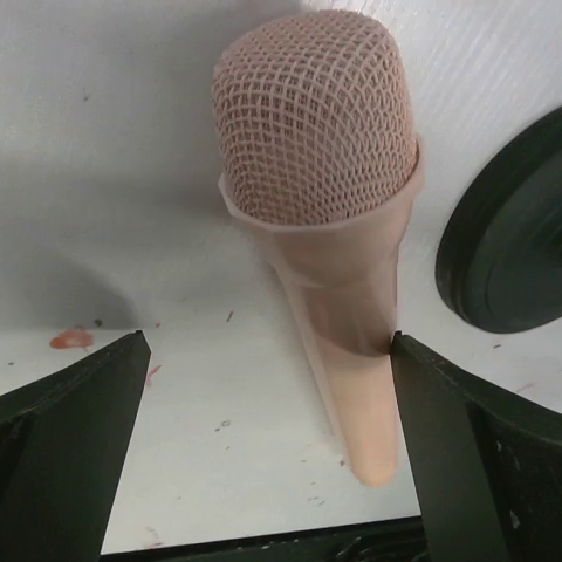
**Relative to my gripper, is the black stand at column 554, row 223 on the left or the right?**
Right.

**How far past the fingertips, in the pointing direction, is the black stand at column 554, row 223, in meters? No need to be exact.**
0.05m.

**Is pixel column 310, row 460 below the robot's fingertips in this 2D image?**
Yes.

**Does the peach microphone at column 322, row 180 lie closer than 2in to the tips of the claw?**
No.

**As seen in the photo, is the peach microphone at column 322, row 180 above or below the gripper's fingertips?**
Above.

